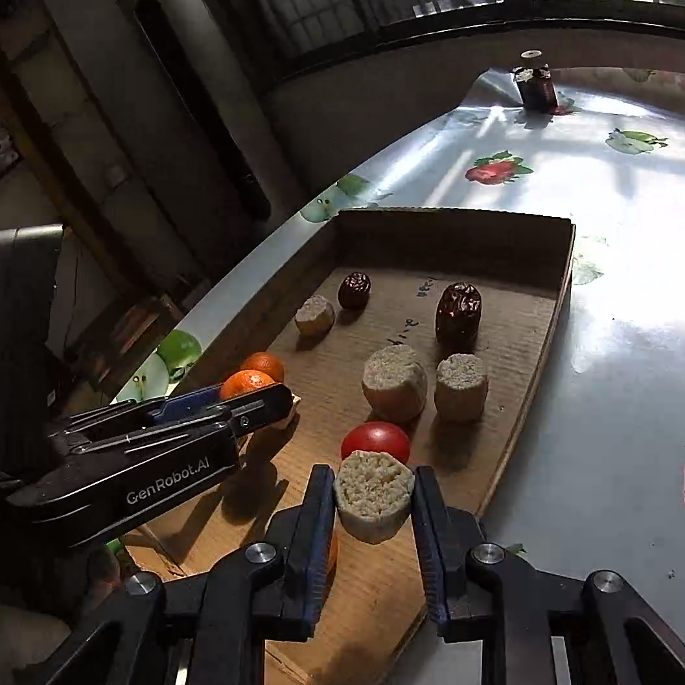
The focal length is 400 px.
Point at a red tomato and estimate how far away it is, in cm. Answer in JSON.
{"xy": [390, 439], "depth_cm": 17.7}
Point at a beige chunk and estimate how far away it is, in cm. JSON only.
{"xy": [393, 374], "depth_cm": 19.3}
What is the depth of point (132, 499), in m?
0.098
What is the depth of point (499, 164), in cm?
37.2
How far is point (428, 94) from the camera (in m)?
1.173
